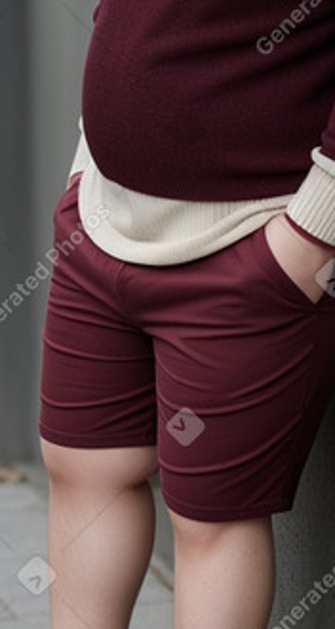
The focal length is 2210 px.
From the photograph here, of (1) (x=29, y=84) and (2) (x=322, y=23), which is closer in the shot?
(2) (x=322, y=23)

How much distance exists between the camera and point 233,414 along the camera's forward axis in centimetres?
343

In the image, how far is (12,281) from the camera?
597 centimetres

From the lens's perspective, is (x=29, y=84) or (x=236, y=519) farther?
(x=29, y=84)

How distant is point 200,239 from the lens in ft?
11.3

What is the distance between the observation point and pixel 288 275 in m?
3.34

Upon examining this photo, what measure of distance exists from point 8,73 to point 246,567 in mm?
2657

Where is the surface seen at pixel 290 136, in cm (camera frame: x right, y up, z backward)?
(19, 27, -338)

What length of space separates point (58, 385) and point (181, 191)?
0.49m

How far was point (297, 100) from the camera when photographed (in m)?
3.36

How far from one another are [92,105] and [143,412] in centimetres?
54

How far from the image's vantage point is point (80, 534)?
3798 millimetres

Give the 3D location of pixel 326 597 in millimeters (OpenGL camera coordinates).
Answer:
(273, -485, -3829)

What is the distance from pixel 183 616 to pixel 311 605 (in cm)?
41

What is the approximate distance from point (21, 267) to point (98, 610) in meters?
2.24

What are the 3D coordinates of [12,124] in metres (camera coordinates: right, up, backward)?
(-0.42, 0.51, -5.92)

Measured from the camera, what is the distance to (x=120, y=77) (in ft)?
11.4

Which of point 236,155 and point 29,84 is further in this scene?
point 29,84

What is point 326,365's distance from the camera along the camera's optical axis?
3454 mm

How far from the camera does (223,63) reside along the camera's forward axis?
133 inches

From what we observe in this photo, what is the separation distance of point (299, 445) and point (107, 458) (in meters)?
0.42
